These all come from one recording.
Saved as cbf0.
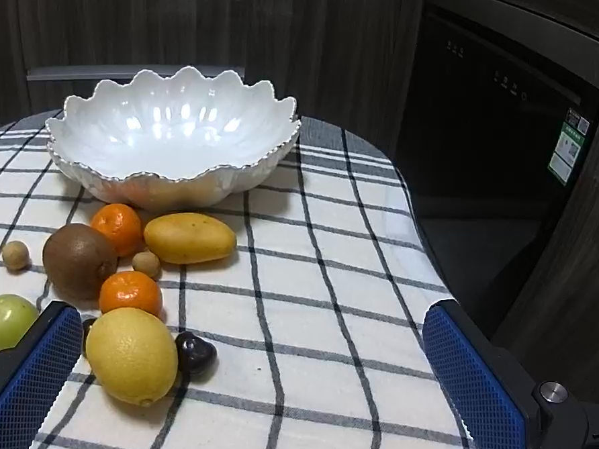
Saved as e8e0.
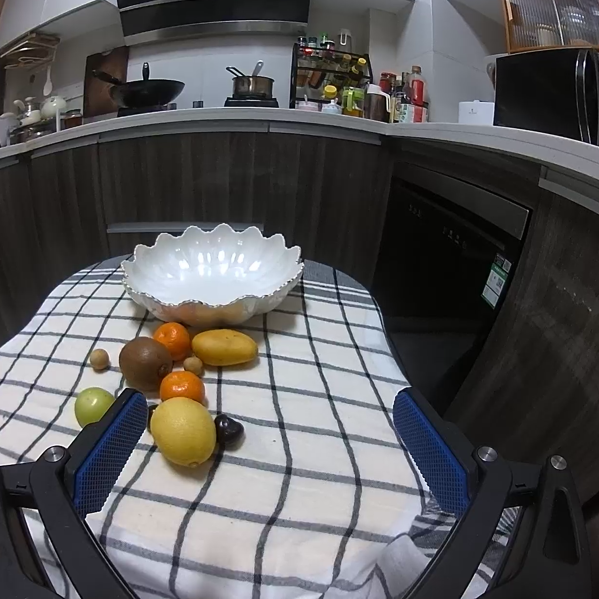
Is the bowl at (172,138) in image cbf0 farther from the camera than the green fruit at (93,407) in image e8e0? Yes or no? Yes
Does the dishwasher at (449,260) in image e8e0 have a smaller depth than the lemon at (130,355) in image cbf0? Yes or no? No
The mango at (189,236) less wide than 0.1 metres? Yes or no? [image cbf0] Yes
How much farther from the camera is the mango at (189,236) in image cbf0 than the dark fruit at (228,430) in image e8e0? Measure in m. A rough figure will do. 0.09 metres
